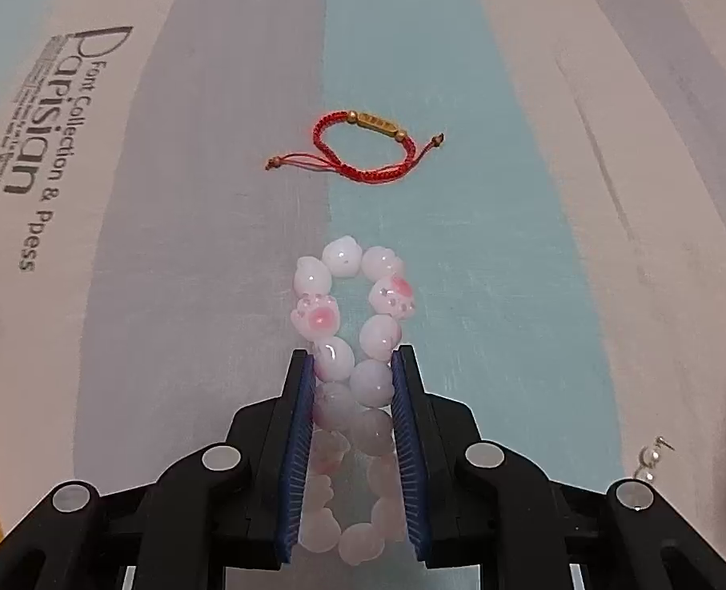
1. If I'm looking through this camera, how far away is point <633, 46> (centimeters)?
about 38.3 centimeters
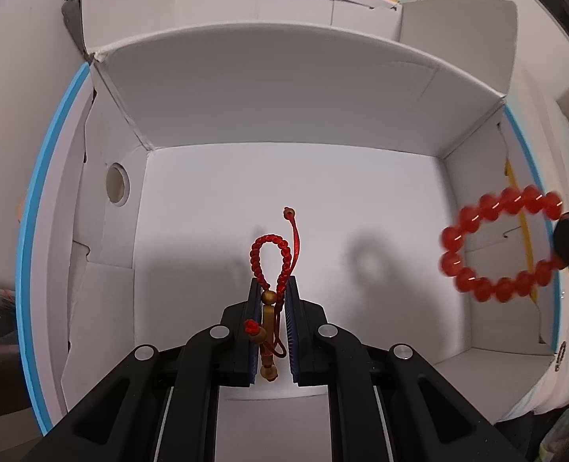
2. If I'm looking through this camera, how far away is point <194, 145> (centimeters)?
about 20.3 centimeters
